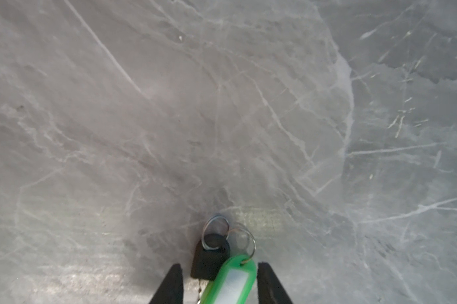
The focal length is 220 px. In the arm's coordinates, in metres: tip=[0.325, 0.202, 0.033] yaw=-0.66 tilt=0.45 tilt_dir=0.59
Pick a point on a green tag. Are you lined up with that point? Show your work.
Green tag: at (226, 298)
Going straight down, the gripper lands at: (213, 255)
Gap right in the picture ≈ 0.006 m
Gap up in the picture ≈ -0.017 m
Picture right, in the arm's axes = (cos(yaw), sin(yaw)) = (cos(-0.66), sin(-0.66)) = (0.790, -0.613)
Picture up, in the arm's axes = (-sin(yaw), cos(yaw)) = (0.613, 0.790)
Move = gap right · picture right + gap up · picture up = 0.006 · (0.790, -0.613) + (-0.017) · (0.613, 0.790) = (-0.006, -0.017) m
New position = tip + move = (0.325, 0.202) + (-0.006, -0.017) = (0.319, 0.185) m
Length of the move = √((-0.006)² + (-0.017)²) = 0.018 m
Lined up (within 0.02 m)? 0.018 < 0.02, so yes
